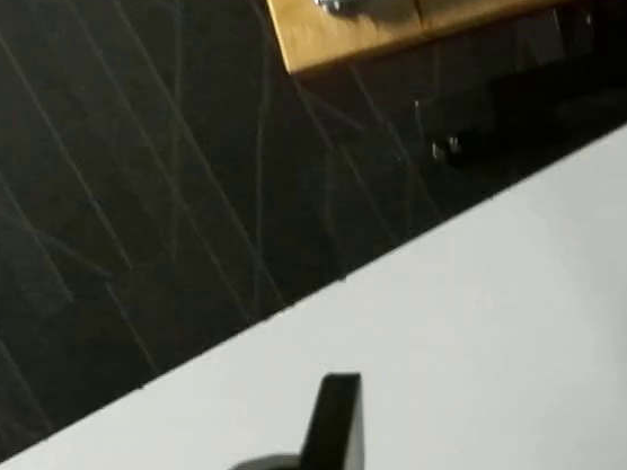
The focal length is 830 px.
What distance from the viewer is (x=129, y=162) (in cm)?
169.5

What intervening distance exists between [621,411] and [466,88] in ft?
3.70

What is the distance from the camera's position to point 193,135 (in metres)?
1.66

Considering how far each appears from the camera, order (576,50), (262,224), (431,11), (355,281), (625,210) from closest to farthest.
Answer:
(625,210), (355,281), (431,11), (576,50), (262,224)

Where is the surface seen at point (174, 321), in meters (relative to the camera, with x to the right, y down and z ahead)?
(-0.271, 0.174, 1.683)

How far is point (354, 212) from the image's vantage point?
62.44 inches

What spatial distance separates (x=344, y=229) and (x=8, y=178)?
0.68 metres

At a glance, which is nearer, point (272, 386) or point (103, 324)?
point (272, 386)

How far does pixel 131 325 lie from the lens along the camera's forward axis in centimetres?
170.6

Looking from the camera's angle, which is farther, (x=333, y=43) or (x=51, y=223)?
(x=51, y=223)

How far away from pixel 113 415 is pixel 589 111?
115.5 centimetres

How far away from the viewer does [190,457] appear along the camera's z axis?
545 mm

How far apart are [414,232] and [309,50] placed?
0.98 meters

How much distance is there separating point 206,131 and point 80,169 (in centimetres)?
26.9

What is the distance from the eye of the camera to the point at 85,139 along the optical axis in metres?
1.72

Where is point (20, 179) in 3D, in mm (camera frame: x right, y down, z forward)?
(-570, -104, 1752)

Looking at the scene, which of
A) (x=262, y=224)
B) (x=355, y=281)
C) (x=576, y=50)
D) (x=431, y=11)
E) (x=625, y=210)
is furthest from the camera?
(x=262, y=224)

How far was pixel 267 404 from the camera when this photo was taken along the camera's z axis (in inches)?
20.85

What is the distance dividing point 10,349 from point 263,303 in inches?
21.30

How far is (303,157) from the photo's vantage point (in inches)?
63.31

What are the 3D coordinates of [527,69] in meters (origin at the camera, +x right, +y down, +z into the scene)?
(0.388, -0.302, 1.493)

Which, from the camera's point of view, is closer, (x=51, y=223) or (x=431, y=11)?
(x=431, y=11)

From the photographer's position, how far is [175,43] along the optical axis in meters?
1.66
